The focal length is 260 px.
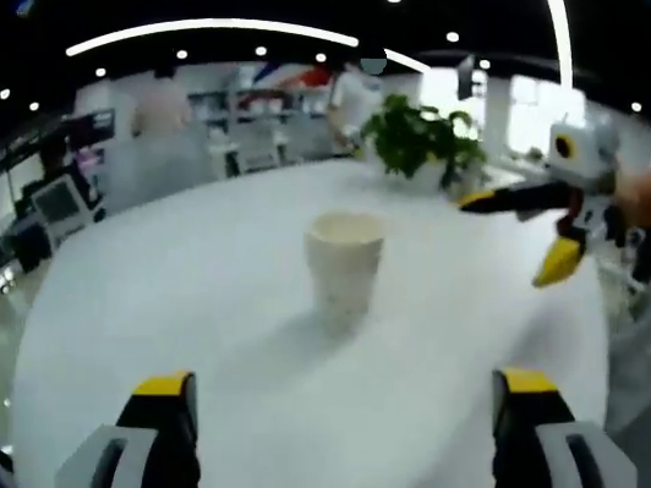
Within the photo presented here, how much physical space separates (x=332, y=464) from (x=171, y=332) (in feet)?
0.74

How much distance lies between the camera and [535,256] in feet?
1.30

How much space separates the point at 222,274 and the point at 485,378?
360 millimetres

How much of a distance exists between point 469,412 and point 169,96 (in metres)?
2.45

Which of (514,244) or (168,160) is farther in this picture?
(168,160)

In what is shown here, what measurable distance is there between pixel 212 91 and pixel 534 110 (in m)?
6.20

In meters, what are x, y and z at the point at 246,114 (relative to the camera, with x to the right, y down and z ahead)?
(-1.588, -2.613, 4.597)

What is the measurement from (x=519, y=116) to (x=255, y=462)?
19.332 feet

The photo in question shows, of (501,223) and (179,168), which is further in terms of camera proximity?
(179,168)

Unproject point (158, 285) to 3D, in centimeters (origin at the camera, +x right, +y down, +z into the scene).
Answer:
(-25.6, 5.8, 33.5)

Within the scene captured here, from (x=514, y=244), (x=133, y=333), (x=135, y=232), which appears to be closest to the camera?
(x=133, y=333)

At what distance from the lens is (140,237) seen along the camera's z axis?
50.5 centimetres

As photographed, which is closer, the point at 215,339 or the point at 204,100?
the point at 215,339

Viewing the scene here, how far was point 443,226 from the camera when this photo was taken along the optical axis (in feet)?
1.69

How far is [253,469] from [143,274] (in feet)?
1.20

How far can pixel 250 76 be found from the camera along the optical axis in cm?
437.4

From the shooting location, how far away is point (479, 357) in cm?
21.2

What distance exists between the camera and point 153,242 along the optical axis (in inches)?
18.64

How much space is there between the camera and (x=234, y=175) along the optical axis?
102.96 inches

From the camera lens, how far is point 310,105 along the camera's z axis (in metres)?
5.33

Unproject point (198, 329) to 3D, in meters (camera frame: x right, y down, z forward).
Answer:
(-0.145, 0.094, 0.259)

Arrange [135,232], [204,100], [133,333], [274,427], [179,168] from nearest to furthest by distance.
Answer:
1. [274,427]
2. [133,333]
3. [135,232]
4. [179,168]
5. [204,100]

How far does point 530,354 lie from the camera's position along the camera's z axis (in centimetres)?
20.1
